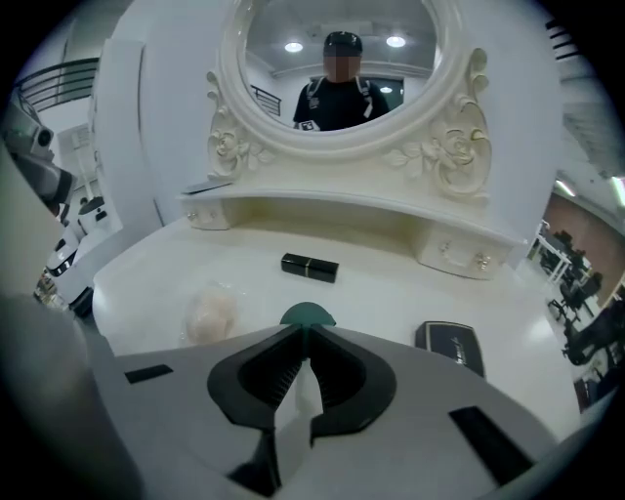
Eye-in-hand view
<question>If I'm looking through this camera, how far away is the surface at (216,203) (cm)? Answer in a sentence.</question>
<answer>Relative to the camera, the surface at (216,203) sits at a depth of 27.7 centimeters.</answer>
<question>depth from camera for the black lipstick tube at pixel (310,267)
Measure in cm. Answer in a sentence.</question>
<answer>The black lipstick tube at pixel (310,267) is at a depth of 18.0 centimeters.</answer>
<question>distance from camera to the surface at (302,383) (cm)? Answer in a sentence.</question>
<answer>The surface at (302,383) is at a depth of 9.1 centimeters.</answer>
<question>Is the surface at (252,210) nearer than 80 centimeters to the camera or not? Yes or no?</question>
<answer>yes</answer>
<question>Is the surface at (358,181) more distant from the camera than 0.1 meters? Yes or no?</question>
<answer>yes</answer>
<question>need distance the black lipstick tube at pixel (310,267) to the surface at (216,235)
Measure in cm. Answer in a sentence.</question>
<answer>Going straight from the black lipstick tube at pixel (310,267) to the surface at (216,235) covers 24.5 centimeters.</answer>
